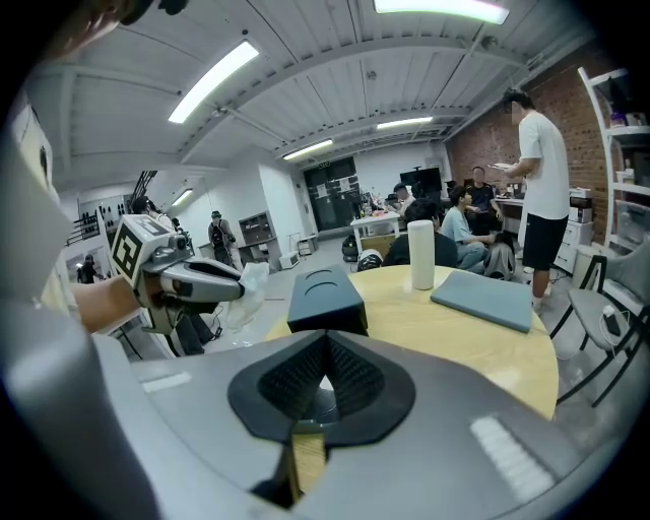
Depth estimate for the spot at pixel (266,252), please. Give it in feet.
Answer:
10.6 feet
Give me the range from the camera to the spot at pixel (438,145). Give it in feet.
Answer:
11.6 feet
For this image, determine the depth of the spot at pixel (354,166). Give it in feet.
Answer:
14.6 feet
